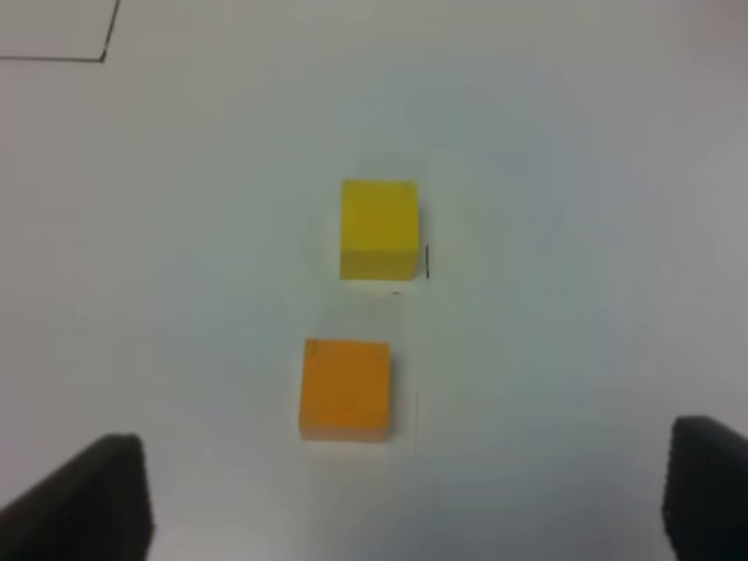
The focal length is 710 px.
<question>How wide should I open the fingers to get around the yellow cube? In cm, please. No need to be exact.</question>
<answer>4cm</answer>
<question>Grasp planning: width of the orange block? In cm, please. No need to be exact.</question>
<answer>4cm</answer>
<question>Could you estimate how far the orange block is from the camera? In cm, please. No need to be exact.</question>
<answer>32cm</answer>
